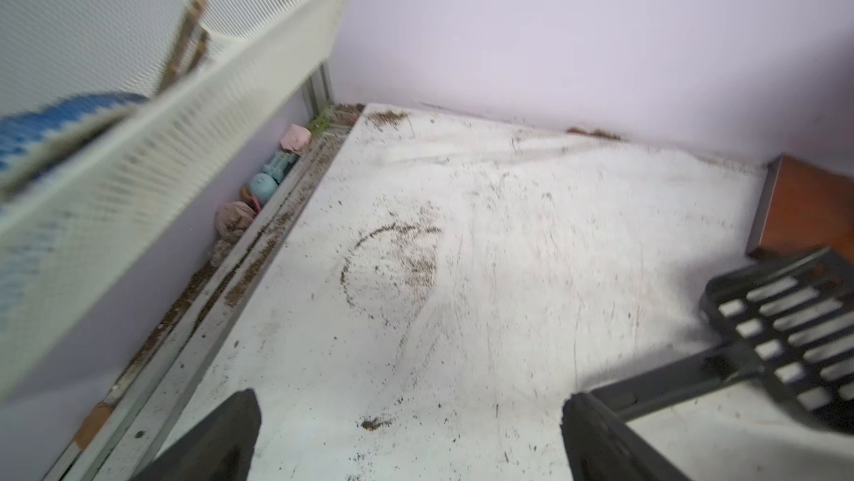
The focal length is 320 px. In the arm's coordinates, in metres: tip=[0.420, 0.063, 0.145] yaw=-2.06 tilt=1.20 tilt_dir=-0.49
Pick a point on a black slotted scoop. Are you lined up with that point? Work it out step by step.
Black slotted scoop: pixel (787, 310)
Where the gripper would land if lowered vertically: (415, 472)
Gap right in the image ≈ 0.283 m
Gap up in the image ≈ 0.093 m
Image right, in the arm's axes = (cos(yaw), sin(yaw)) = (cos(-2.06), sin(-2.06)) = (-0.470, -0.883)
Image up, in the arm's axes = (-sin(yaw), cos(yaw)) = (0.883, -0.470)
Move = gap right · image right + gap up · image up = 0.283 · (-0.470, -0.883) + 0.093 · (0.883, -0.470) = (-0.051, -0.294) m
Goal = tip + move = (0.420, 0.063) + (-0.051, -0.294) = (0.369, -0.231) m
Length of the move = √((-0.051)² + (-0.294)²) = 0.298 m
Lined up (within 0.02 m)? 0.298 ≥ 0.02, so no
